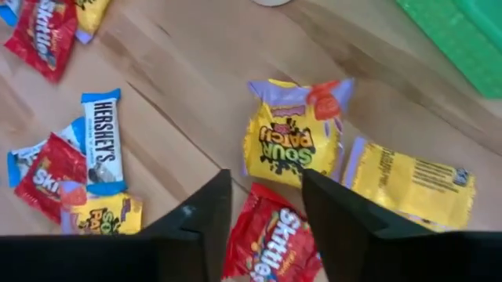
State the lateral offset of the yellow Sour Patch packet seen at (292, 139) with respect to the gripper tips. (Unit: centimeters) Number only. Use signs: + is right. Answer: +1.7
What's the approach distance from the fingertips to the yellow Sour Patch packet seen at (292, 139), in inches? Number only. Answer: 2.4
